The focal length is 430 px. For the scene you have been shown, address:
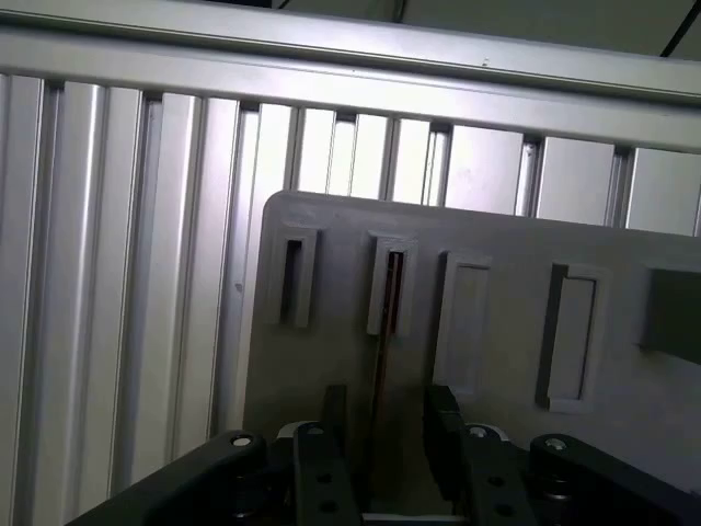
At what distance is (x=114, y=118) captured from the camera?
0.574 feet

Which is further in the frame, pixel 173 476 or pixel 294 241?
pixel 294 241

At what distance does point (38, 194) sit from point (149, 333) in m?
0.07

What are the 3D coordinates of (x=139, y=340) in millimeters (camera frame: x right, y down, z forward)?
(-89, 30, 181)

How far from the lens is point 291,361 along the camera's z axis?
172mm

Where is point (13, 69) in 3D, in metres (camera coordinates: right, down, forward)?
(-0.136, -0.080, 0.172)

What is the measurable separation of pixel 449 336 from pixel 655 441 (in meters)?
0.10

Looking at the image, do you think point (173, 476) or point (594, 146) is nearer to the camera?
point (173, 476)

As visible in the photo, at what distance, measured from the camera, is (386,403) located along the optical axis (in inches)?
6.82

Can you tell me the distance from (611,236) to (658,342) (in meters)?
0.04

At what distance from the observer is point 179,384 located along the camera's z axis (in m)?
0.18

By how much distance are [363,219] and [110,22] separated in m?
0.13

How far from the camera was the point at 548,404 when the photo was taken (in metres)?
0.17

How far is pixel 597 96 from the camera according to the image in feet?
0.60

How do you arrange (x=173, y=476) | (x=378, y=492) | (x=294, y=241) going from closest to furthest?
(x=173, y=476), (x=294, y=241), (x=378, y=492)

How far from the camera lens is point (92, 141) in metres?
0.17

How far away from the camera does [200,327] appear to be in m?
0.18
